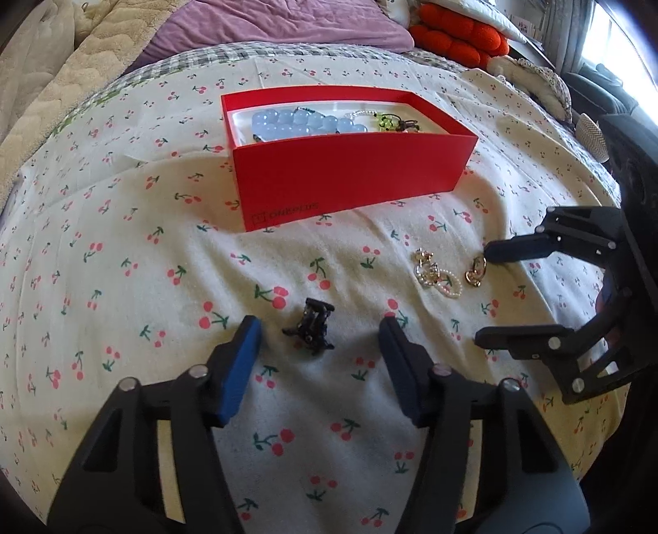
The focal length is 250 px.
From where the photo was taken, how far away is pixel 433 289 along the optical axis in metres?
0.136

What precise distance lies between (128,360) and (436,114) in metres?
0.282

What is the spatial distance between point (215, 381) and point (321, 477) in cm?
6.1

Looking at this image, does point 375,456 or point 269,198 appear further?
point 269,198

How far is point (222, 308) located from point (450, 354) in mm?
119

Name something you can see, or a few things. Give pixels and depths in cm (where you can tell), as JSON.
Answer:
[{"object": "gold ring", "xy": [476, 272]}, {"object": "crystal earring", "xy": [427, 267], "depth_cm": 14.4}, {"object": "red box", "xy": [350, 173], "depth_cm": 14.1}, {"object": "blue bead bracelet", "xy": [304, 123]}, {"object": "small black hair clip", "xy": [311, 330], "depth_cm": 11.0}, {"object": "orange cushion", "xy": [457, 32]}]

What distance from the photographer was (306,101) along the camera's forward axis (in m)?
0.176

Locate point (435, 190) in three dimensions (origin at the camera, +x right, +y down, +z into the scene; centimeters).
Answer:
(9.5, -5.6, 18.4)

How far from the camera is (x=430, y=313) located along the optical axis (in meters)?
0.127

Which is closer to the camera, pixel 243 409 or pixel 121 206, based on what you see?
pixel 243 409

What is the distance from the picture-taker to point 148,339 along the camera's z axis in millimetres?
99

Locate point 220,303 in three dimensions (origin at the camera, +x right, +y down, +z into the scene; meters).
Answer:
(-0.047, 0.021, 0.115)

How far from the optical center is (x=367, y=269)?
0.139 m

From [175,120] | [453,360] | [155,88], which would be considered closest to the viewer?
[453,360]

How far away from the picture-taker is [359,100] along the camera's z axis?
19.0cm

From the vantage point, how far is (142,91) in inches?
8.52

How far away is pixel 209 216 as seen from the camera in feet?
0.476

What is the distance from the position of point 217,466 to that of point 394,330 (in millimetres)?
85
